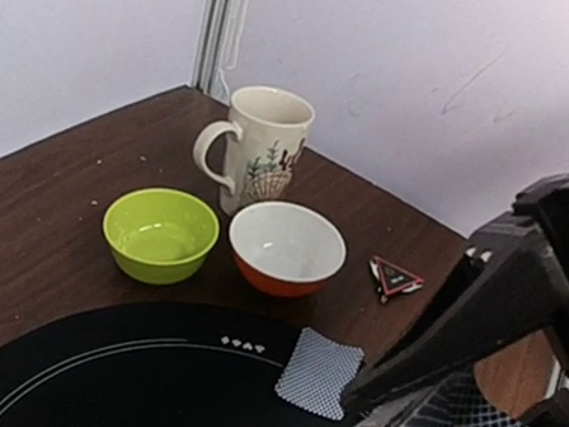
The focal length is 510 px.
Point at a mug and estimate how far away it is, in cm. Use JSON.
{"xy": [267, 127], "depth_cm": 49.1}
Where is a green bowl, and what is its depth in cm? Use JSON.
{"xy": [159, 230], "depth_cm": 51.2}
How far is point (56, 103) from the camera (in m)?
0.592
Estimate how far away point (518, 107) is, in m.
0.626
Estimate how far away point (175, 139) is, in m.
0.675
